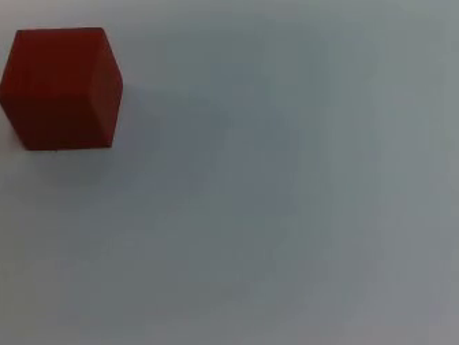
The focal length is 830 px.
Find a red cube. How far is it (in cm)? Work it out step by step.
Position in the image: (60, 92)
Edge pixels: (58, 28), (61, 147)
Apparent size = sqrt((61 - 58)**2 + (147 - 28)**2) = 119 px
Physical size ~ 6.8 cm
Depth = focal length * physical size / apparent size = 830 * 6.8 / 119 = 47.4 cm
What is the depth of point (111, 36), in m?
0.540
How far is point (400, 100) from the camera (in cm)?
49.6
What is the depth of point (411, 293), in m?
0.417
